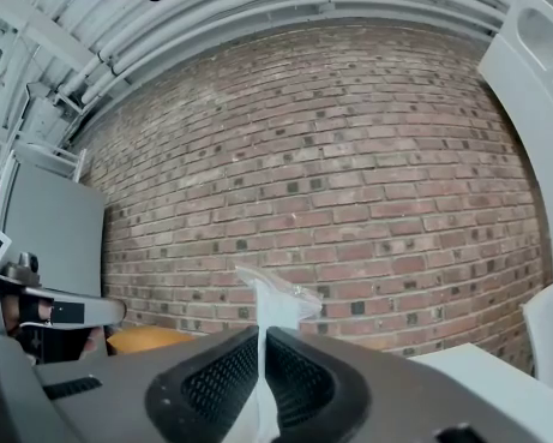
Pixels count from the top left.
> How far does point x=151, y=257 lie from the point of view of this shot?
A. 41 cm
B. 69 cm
B. 69 cm
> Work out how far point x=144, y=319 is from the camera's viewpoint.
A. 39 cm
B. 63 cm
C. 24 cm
B. 63 cm
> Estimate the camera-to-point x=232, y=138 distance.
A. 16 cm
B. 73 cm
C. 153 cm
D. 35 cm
B. 73 cm
